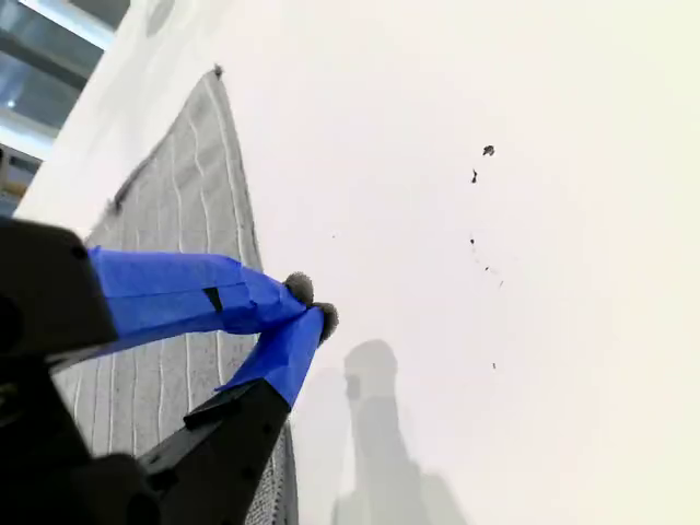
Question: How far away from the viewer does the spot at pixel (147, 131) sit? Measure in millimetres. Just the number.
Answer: 369

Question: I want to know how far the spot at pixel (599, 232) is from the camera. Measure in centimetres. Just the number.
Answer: 11.9

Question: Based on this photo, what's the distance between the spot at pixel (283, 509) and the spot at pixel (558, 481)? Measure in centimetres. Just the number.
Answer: 8.8

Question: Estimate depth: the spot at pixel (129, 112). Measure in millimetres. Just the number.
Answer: 420

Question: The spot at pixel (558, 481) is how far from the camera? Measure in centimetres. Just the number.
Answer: 10.9

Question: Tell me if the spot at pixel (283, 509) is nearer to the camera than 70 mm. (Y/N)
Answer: N

